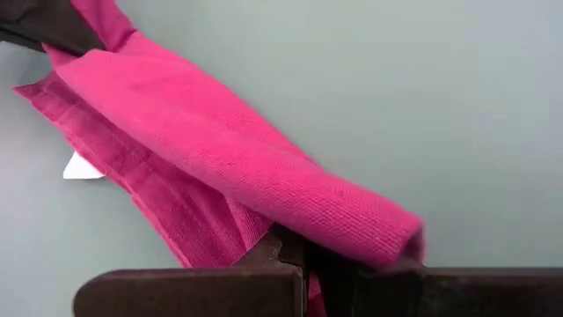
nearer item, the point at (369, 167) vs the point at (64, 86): the point at (369, 167)
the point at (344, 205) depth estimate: 2.9 in
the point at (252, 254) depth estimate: 2.5 in
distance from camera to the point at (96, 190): 5.9 in
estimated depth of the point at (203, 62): 6.1 in
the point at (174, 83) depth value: 5.5 in
